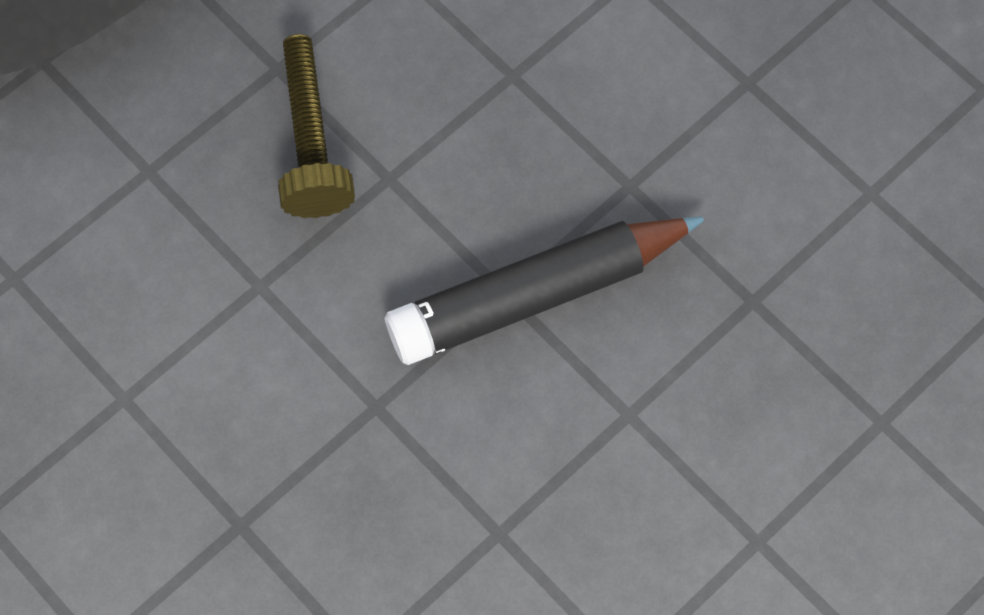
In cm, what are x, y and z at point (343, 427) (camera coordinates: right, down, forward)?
(-3.7, 3.0, 47.7)

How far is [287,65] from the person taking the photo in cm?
50.2

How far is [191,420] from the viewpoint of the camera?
1.565 feet

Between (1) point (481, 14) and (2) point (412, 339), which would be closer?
(2) point (412, 339)

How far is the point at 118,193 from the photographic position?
0.500m

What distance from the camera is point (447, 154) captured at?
0.505 m

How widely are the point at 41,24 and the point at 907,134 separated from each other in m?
0.230

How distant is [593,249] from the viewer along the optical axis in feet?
1.573

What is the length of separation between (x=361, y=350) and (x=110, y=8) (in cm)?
11.3

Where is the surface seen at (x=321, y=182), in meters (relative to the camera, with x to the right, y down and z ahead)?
(-0.043, -0.031, 0.481)

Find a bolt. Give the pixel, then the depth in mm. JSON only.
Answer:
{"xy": [314, 172], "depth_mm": 482}

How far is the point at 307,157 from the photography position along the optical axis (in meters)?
0.490

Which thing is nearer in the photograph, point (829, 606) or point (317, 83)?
point (829, 606)

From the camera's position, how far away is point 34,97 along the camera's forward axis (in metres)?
0.510

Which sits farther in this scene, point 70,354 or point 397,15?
point 397,15

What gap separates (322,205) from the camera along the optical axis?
49.1 centimetres

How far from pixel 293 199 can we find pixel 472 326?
5.7 centimetres
